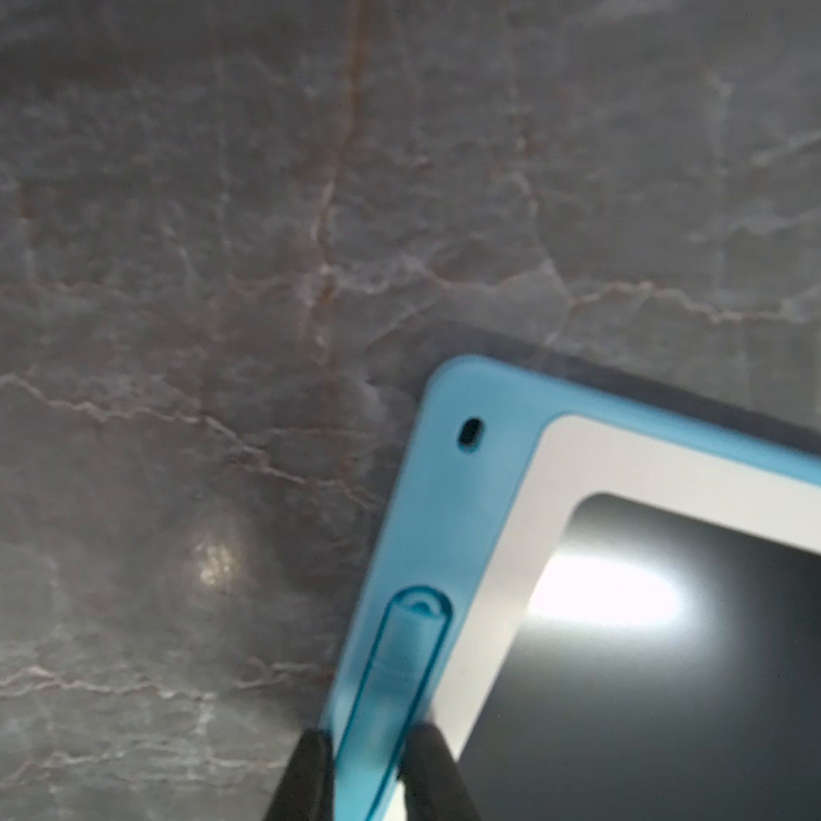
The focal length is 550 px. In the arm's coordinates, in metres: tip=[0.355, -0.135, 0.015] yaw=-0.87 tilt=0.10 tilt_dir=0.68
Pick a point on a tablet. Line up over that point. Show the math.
Tablet: at (776, 683)
Spot straight below the gripper: (352, 757)
Gap right in the image ≈ 0.067 m
Gap up in the image ≈ 0.017 m
Image right, in the arm's axes = (cos(yaw), sin(yaw)) = (cos(-0.87), sin(-0.87)) = (0.645, -0.764)
Image up, in the arm's axes = (-sin(yaw), cos(yaw)) = (0.764, 0.645)
Move = gap right * image right + gap up * image up = 0.067 * (0.645, -0.764) + 0.017 * (0.764, 0.645) = (0.056, -0.040) m
Goal = tip + move = (0.355, -0.135) + (0.056, -0.040) = (0.411, -0.175) m
Length of the move = sqrt(0.056^2 + (-0.040)^2) = 0.069 m
Lined up already (within 0.02 m)? 0.069 >= 0.02, so no
